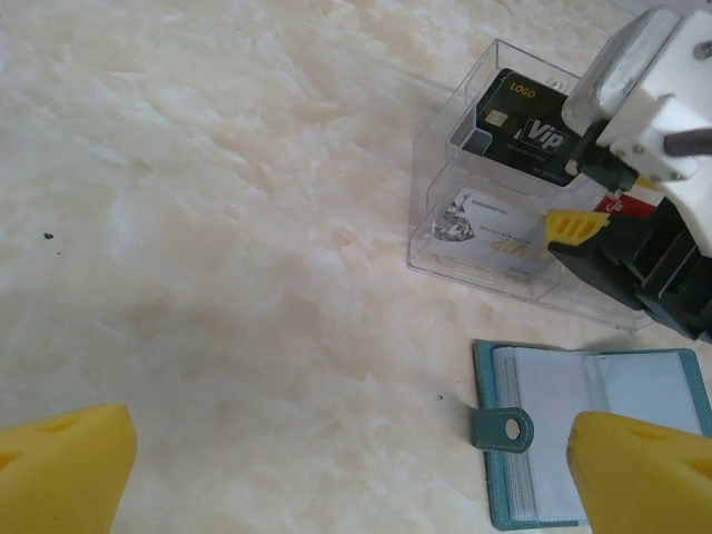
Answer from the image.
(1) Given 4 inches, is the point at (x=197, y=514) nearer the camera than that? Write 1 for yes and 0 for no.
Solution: 0
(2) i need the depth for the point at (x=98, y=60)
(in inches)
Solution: 10.2 inches
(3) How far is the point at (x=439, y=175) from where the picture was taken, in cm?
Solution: 28.3 centimetres
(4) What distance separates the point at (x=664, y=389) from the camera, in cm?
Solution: 28.8 centimetres
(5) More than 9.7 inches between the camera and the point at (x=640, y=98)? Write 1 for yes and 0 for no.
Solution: 0
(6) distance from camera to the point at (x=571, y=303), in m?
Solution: 0.318 metres
